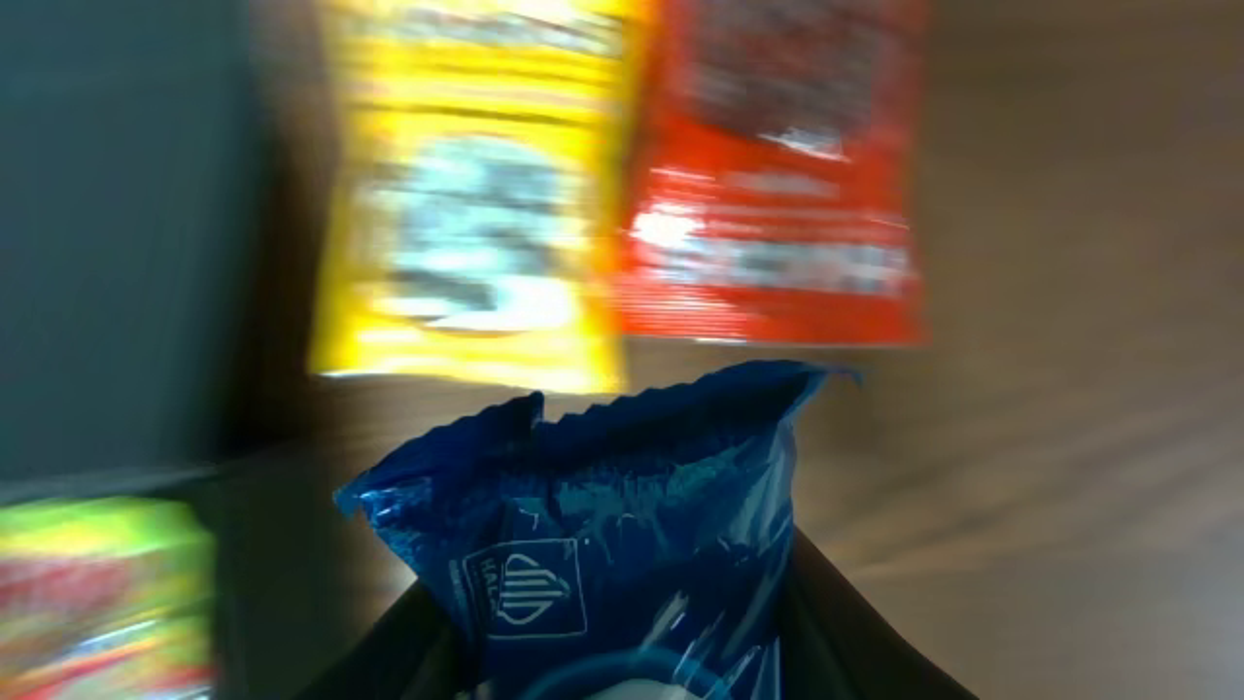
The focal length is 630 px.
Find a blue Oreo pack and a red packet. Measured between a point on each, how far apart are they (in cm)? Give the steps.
Blue Oreo pack: pixel (589, 531), depth ≈ 6.9 cm
Red packet: pixel (766, 251), depth ≈ 23.7 cm
Difference in the image plane ≈ 8.2 cm
Depth difference = 23.7 - 6.9 = 16.8 cm
Total distance = sqrt(difference in the image plane^2 + depth difference^2) = sqrt(8.2^2 + 16.8^2) = 18.7 cm
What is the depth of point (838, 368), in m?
0.251
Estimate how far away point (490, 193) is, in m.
0.233
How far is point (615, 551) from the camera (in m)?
0.069
